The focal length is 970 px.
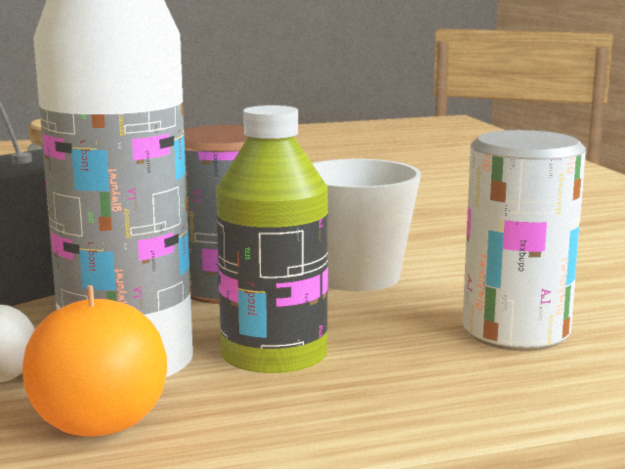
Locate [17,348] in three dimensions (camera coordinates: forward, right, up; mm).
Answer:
(519, -159, -61)

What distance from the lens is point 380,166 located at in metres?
0.72

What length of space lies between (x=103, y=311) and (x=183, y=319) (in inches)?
3.45

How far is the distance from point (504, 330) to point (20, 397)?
0.28 metres

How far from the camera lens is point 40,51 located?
0.49 meters

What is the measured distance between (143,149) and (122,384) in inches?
4.89

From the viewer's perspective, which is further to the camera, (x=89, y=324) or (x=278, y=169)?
(x=278, y=169)

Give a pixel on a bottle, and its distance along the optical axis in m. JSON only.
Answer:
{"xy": [272, 249], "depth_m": 0.525}

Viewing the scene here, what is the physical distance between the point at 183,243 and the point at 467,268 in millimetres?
173

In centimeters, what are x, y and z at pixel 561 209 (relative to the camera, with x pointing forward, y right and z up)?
(54.9, 14.1, 1.4)

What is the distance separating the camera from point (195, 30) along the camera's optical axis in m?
3.60

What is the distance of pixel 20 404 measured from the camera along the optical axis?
20.11 inches

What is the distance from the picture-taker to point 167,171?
514 mm

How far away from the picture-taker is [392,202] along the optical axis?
650 mm

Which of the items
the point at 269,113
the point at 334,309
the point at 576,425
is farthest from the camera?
the point at 334,309

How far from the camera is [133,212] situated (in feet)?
1.66

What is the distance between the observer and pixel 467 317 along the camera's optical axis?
1.939ft

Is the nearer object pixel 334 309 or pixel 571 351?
pixel 571 351

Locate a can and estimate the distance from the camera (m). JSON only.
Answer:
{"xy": [522, 237], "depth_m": 0.551}
